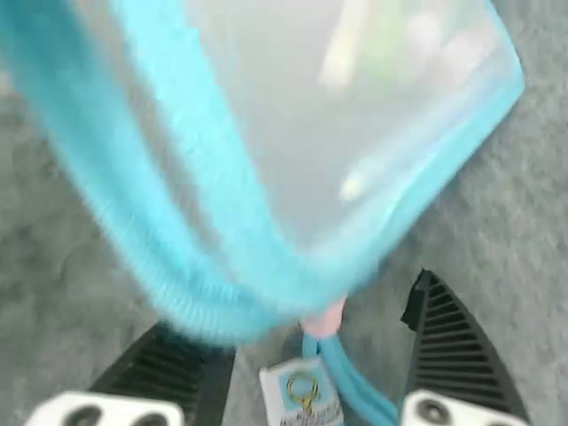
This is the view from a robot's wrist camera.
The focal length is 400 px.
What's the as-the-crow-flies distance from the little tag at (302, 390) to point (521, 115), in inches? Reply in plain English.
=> As the crow flies, the little tag at (302, 390) to point (521, 115) is 7.2 in.
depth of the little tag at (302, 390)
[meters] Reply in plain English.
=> The little tag at (302, 390) is at a depth of 0.163 m.
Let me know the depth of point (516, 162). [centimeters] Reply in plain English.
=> From the viewpoint of this photo, point (516, 162) is 21.0 cm away.
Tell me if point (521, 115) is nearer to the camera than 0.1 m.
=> Nope.
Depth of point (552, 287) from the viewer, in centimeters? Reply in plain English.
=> In this image, the depth of point (552, 287) is roughly 19.9 cm.
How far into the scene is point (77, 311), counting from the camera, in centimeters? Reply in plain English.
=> From the lens, point (77, 311) is about 15.0 cm away.
